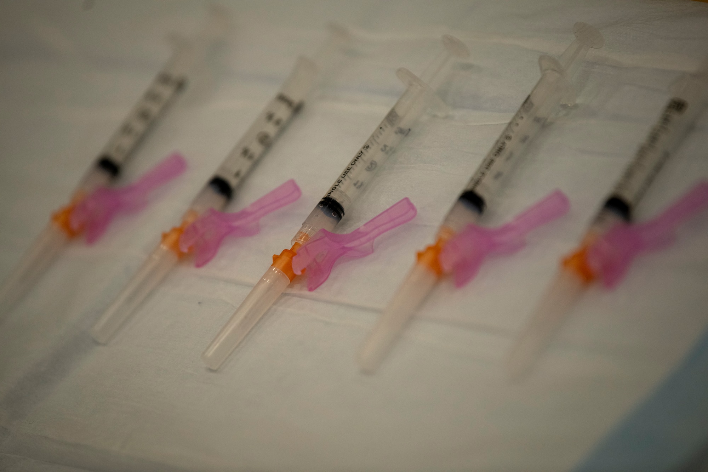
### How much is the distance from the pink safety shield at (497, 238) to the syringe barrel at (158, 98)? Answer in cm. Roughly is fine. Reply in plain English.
The distance from the pink safety shield at (497, 238) to the syringe barrel at (158, 98) is 15cm.

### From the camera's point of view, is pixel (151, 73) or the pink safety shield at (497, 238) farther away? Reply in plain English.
Of the pink safety shield at (497, 238) and pixel (151, 73), the more distant from the viewpoint is pixel (151, 73).

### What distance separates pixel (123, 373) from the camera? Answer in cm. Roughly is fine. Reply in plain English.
The distance from the camera to pixel (123, 373) comes out to 26cm.

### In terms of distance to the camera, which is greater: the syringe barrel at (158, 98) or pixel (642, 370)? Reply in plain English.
Between the syringe barrel at (158, 98) and pixel (642, 370), the greater distance from the camera belongs to the syringe barrel at (158, 98).

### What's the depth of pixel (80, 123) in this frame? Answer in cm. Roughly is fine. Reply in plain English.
From where the picture was taken, pixel (80, 123) is about 33cm away.

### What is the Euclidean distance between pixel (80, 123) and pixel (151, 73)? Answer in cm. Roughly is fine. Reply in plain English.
A string stretched from pixel (80, 123) to pixel (151, 73) would measure 3cm.

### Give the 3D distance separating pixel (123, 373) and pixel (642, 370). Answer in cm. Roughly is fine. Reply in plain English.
distance from pixel (123, 373) to pixel (642, 370) is roughly 15cm

